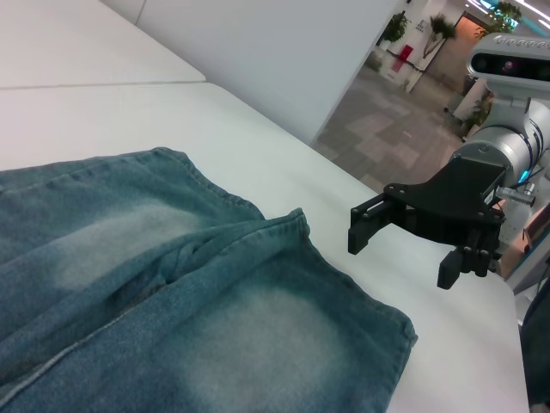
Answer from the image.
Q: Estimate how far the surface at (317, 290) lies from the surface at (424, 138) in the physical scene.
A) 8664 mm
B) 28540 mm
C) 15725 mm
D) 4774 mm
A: D)
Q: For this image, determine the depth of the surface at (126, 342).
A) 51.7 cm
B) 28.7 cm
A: B)
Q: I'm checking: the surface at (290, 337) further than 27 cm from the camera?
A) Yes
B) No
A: A)
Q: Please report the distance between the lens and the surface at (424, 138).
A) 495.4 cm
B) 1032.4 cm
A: A)
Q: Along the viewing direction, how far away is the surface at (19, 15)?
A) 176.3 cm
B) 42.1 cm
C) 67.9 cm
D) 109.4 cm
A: C)
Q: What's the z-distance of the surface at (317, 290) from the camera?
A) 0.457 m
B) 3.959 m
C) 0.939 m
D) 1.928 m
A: A)
